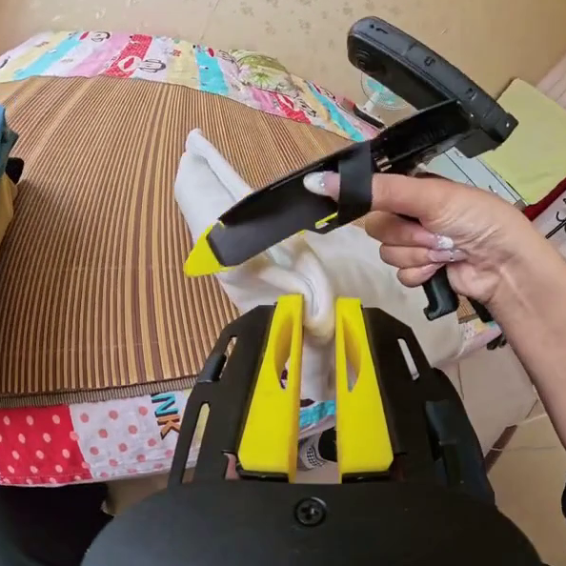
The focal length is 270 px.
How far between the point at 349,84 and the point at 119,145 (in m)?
1.668

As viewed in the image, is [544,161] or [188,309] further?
[544,161]

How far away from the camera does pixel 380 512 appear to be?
1.56 inches

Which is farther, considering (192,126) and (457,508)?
(192,126)

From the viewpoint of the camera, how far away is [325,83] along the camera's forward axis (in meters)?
1.474

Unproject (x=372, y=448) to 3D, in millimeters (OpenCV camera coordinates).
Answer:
(22, 43, 59)

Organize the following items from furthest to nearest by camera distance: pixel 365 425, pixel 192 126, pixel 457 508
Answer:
pixel 192 126 > pixel 365 425 > pixel 457 508

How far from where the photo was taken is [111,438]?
213 mm

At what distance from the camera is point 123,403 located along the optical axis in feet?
0.758

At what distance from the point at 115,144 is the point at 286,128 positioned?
1.860 feet

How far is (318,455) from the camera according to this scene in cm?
74.4

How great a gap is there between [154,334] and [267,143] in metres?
0.615

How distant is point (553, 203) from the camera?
1.476 metres

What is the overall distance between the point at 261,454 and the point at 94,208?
1.401 ft

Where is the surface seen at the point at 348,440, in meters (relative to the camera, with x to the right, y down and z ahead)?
(0.016, 0.042, 0.062)

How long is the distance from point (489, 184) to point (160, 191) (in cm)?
233.8

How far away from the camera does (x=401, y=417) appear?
0.212 ft

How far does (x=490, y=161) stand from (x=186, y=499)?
2695mm

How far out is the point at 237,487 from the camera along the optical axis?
0.048 m

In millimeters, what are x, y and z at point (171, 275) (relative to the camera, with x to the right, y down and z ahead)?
(-146, -11, 337)

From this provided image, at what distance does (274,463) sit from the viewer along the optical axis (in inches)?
2.31

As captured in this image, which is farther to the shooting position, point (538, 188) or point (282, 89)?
point (538, 188)

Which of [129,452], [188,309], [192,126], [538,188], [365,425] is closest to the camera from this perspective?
[365,425]
